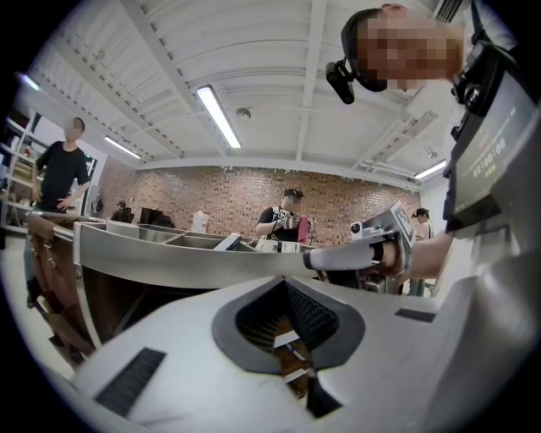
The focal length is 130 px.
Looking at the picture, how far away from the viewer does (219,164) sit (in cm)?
241.4

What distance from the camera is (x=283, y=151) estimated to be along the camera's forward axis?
2.35m

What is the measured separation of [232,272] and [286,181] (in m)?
2.25

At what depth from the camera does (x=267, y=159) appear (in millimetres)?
2378

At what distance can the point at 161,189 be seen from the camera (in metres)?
2.40

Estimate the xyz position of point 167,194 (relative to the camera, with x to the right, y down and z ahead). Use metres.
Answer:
(-2.446, -0.450, 2.372)

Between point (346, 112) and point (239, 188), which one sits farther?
point (239, 188)

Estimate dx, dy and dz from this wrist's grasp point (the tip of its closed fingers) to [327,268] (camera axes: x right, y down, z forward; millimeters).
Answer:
(47, 4, 16)

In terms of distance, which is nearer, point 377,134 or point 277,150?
point 377,134

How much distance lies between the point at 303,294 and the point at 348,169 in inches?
108.42

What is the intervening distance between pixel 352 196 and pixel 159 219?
3.88 m

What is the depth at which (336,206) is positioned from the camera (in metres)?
2.21

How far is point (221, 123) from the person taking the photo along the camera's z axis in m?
1.37

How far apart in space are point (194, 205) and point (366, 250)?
2800 mm

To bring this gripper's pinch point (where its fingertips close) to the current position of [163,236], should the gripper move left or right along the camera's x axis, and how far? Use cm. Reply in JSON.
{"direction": "left", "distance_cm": 35.9}

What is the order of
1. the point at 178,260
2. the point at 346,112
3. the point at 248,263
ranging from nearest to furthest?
the point at 178,260 → the point at 248,263 → the point at 346,112

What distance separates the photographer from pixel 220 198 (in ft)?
7.63

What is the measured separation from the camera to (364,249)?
0.13m

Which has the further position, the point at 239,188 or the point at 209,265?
the point at 239,188

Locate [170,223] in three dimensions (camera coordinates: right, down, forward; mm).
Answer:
(-2205, 187, 2225)

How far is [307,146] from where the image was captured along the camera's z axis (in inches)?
82.34

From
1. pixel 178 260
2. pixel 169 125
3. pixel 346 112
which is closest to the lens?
pixel 178 260

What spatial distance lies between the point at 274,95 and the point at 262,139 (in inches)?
34.35

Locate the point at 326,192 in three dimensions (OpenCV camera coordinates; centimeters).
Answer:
(94.1, -41.5, 225.8)

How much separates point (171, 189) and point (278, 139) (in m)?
2.55

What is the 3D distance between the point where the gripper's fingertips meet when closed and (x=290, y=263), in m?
0.20

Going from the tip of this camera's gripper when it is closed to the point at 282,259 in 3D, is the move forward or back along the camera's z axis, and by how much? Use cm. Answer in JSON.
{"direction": "forward", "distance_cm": 17.7}
